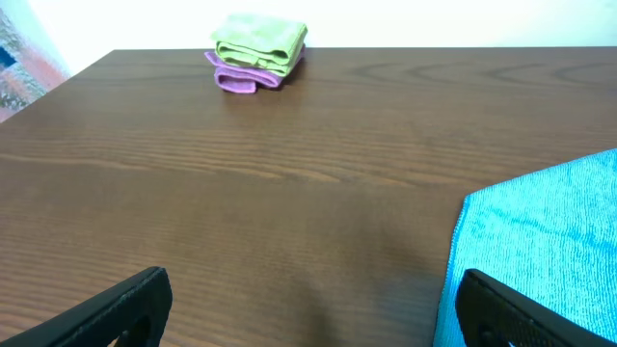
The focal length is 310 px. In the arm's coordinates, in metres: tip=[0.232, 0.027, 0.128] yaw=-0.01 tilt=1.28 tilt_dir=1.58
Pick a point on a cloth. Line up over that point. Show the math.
Cloth: at (534, 236)
Spot straight below the gripper: below the image
Gap right in the image ≈ 0.179 m
Gap up in the image ≈ 0.108 m
Image right, in the arm's axes = (cos(yaw), sin(yaw)) = (cos(-0.01), sin(-0.01)) = (1.000, -0.010)
Image up, in the arm's axes = (-sin(yaw), cos(yaw)) = (0.010, 1.000)
Move = gap right × image right + gap up × image up = 0.179 × (1.000, -0.010) + 0.108 × (0.010, 1.000) = (0.180, 0.106) m
Goal = tip + move = (0.232, 0.027) + (0.180, 0.106) = (0.412, 0.133) m
Distance to move = √(0.180² + 0.106²) = 0.209 m
Lined up before the move (within 0.02 m)? 0.209 ≥ 0.02, so no
